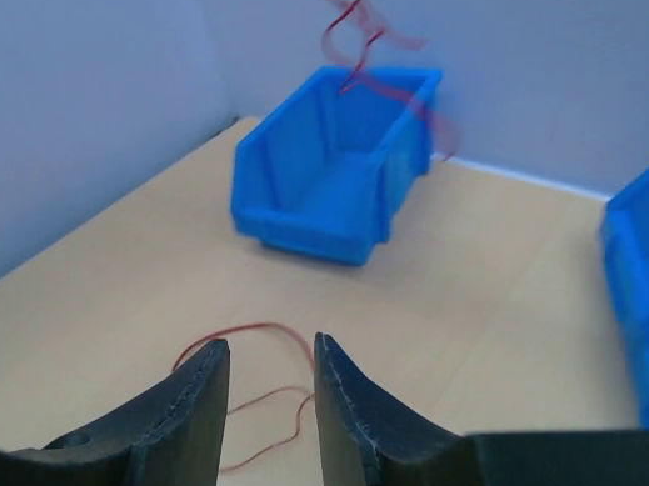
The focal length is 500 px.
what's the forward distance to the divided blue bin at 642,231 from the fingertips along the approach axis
The divided blue bin at 642,231 is 22 centimetres ahead.

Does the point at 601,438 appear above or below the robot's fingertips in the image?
In the image, the point at 601,438 is below the robot's fingertips.

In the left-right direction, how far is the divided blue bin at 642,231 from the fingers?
It comes to 31 centimetres right.

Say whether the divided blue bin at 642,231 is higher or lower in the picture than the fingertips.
The divided blue bin at 642,231 is higher in the picture.

